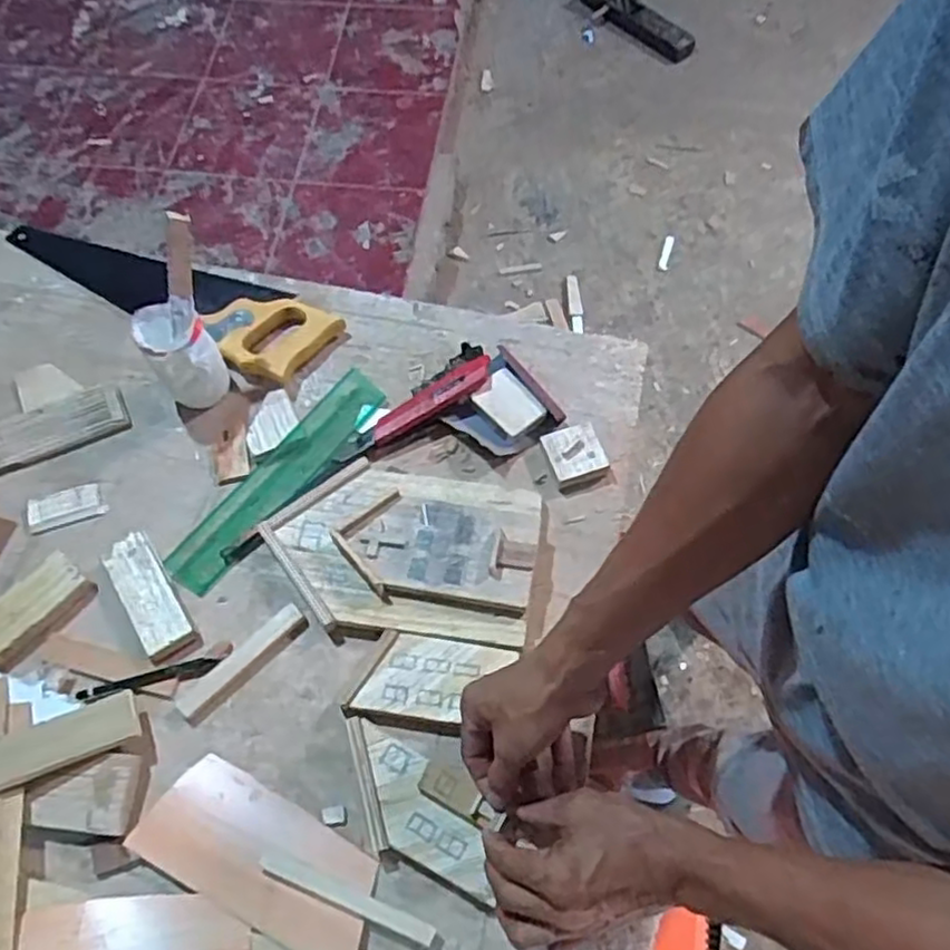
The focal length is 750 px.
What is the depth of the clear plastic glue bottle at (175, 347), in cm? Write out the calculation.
Edges: (150, 305), (212, 406)
Real size ≈ 11.2 cm
Size in pixels = √((212 − 150)² + (406 − 305)²) = 119 px
Depth = focal length × real size ÷ size in pixels = 750 × 11.2 ÷ 119 = 70.6 cm
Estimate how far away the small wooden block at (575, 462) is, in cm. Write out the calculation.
Edges: (564, 427), (588, 485)
Real size ≈ 5.9 cm
Size in pixels = √((588 − 564)² + (485 − 427)²) = 63 px
Depth = focal length × real size ÷ size in pixels = 750 × 5.9 ÷ 63 = 70.2 cm
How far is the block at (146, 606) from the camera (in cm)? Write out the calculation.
Edges: (117, 542), (176, 655)
Real size ≈ 11.1 cm
Size in pixels = √((176 − 117)² + (655 − 542)²) = 127 px
Depth = focal length × real size ÷ size in pixels = 750 × 11.1 ÷ 127 = 65.6 cm
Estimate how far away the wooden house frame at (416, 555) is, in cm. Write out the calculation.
Edges: (256, 532), (534, 575)
Real size ≈ 24.4 cm
Size in pixels = √((534 − 256)² + (575 − 532)²) = 281 px
Depth = focal length × real size ÷ size in pixels = 750 × 24.4 ÷ 281 = 65.1 cm
